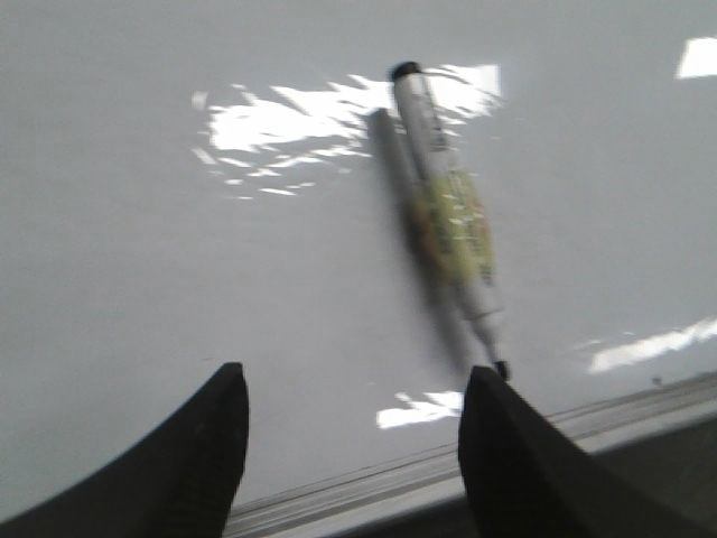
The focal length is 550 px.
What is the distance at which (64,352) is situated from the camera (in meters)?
0.193

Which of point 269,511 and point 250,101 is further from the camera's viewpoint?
point 250,101

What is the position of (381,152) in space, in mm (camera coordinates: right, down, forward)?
(10, -40, 235)

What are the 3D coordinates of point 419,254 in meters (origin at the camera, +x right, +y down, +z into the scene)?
(0.025, 0.003, 0.229)

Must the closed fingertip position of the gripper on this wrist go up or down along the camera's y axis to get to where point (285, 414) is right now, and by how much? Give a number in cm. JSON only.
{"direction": "down", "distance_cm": 2.9}

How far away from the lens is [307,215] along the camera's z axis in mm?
222

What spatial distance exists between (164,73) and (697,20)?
0.881ft

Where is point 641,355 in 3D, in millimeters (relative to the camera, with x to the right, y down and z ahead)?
(123, 47, 242)

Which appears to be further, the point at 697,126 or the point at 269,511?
the point at 697,126

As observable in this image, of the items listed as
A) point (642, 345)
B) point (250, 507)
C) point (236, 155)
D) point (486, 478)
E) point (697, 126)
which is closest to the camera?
point (486, 478)

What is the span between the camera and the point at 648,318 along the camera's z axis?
24.7 centimetres

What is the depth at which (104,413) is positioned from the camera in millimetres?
192

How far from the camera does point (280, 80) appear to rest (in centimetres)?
23.2

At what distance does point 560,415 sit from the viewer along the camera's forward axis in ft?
0.748

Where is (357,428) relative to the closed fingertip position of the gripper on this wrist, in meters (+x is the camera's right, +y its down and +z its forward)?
(0.000, 0.036, 0.093)

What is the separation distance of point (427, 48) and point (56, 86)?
0.154 m

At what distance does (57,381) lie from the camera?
0.191 metres

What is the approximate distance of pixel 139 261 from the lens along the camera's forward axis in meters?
0.205

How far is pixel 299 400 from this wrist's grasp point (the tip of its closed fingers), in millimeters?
96

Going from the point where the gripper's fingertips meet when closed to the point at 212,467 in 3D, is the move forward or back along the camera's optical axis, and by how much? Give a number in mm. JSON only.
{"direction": "back", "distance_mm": 30}

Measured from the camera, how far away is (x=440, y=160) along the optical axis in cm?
21.2

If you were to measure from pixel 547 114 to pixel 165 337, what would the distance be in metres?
0.193

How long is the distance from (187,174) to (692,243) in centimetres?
23.0

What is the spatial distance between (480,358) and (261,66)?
0.494 ft

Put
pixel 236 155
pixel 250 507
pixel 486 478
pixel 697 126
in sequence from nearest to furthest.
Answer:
pixel 486 478 → pixel 250 507 → pixel 236 155 → pixel 697 126

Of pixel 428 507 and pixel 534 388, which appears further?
pixel 534 388

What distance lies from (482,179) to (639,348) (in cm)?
10.0
